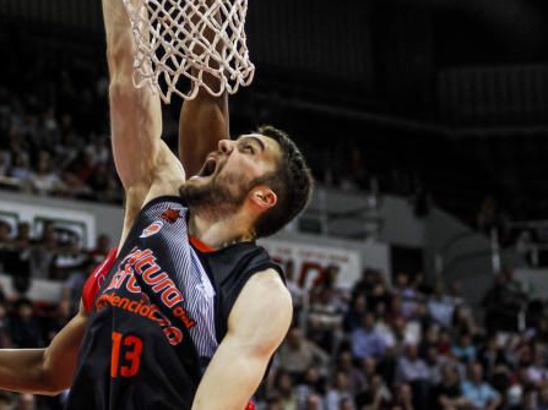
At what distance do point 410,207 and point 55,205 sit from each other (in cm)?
780

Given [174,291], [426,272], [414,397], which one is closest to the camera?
[174,291]

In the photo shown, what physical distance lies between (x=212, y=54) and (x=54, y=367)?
1.04 meters

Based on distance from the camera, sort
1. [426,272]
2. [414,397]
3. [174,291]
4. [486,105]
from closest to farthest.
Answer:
[174,291] < [414,397] < [426,272] < [486,105]

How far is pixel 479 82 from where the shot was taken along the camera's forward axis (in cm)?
3027

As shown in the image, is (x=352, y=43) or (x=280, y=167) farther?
(x=352, y=43)

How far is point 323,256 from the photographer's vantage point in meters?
22.0

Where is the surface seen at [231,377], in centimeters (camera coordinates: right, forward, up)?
(-10, 414, -40)

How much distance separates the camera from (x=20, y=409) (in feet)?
47.3

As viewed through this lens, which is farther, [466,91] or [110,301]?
[466,91]

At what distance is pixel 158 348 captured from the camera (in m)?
4.36

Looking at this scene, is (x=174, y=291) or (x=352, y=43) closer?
(x=174, y=291)

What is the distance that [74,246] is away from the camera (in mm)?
18520

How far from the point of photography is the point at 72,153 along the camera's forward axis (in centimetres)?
2140

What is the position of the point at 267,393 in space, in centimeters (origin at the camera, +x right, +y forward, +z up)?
(-6, 1652, -175)

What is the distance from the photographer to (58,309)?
1677cm

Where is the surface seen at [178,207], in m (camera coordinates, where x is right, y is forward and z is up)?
(-0.25, 4.68, -0.01)

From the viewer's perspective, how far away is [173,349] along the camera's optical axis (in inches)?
172

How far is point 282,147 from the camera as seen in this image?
15.1 ft

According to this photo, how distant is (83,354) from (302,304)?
15.1 m

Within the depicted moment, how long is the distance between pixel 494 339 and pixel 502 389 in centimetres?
156

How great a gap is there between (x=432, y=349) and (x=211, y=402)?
49.3 ft

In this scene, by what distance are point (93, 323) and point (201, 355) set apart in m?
0.31
